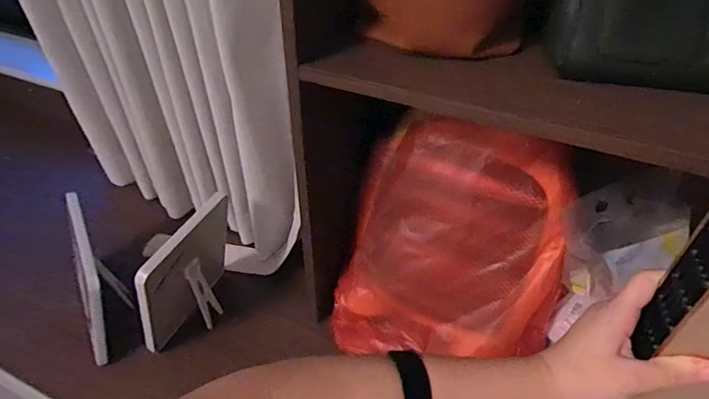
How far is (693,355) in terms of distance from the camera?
12.78 inches

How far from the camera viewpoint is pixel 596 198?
2.126ft

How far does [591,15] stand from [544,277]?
0.354 m

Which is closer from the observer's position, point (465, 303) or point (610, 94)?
point (610, 94)

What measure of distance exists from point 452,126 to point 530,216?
169 millimetres

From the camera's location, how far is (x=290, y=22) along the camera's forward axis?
482 millimetres

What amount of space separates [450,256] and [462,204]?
7.9 cm

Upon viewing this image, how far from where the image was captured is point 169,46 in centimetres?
71.6

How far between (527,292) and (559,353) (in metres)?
0.321

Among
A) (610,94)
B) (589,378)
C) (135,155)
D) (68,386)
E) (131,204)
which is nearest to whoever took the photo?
(589,378)

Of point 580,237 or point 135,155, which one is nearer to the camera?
point 580,237

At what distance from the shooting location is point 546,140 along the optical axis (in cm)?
61.3

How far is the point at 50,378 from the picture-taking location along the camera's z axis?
2.425ft

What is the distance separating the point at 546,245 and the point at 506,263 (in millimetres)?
61

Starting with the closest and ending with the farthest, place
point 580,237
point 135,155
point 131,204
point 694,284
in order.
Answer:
point 694,284, point 580,237, point 135,155, point 131,204

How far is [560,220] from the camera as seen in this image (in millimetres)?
642

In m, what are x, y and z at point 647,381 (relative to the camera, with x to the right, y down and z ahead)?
(0.208, 0.129, 0.331)

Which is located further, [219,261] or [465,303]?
[219,261]

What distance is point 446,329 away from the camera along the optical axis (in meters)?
0.712

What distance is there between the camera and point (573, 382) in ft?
1.133

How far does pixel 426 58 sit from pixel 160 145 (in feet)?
1.908

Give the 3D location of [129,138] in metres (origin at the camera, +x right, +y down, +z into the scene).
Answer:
(-0.429, -0.116, 0.888)

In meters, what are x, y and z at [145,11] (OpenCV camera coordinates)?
(-0.313, -0.282, 0.698)
